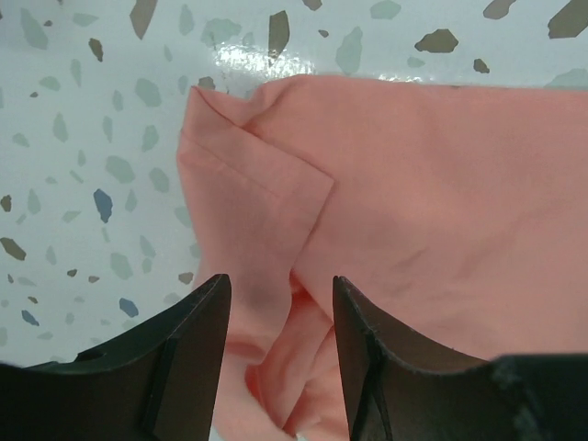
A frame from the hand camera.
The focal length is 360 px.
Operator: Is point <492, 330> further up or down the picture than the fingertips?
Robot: Down
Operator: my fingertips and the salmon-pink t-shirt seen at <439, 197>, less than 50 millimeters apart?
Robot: No
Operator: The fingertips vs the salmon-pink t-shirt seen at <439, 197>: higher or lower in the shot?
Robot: Lower
